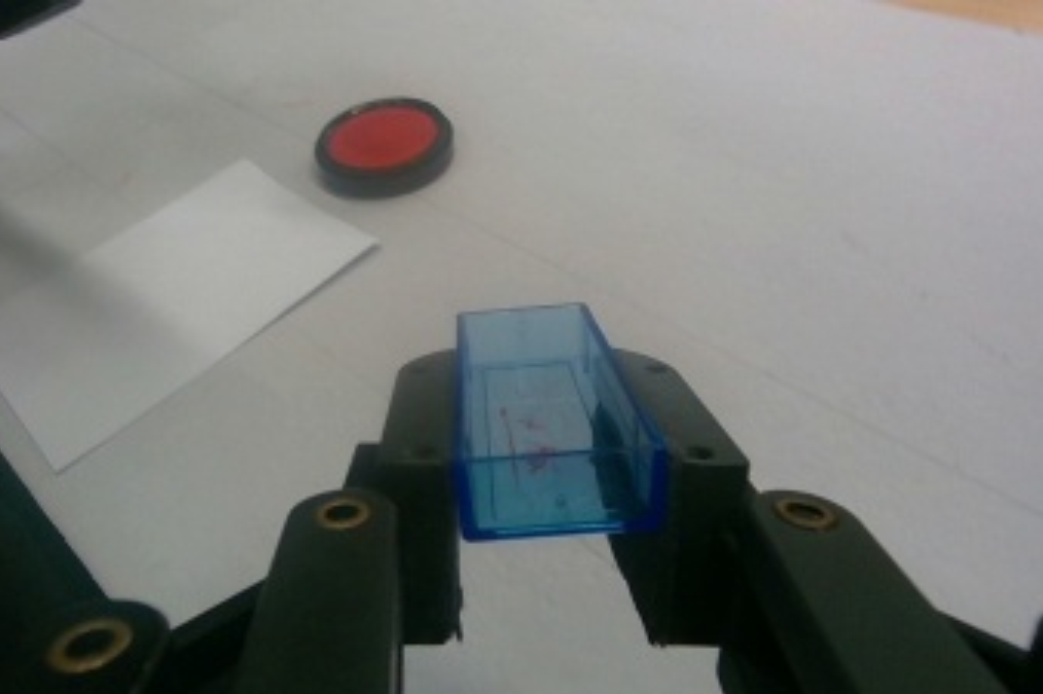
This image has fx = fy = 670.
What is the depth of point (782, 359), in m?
0.239
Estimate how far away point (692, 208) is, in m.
0.295
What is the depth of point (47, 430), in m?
0.248
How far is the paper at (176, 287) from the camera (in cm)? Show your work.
True size ≈ 14.8 cm
Edge pixels: (10, 399), (302, 204)
Apparent size = √((302 − 10)² + (399 − 204)²) = 351 px
Distance from the camera = focal length × true size / apparent size = 670 × 14.8 / 351 = 28.3 cm
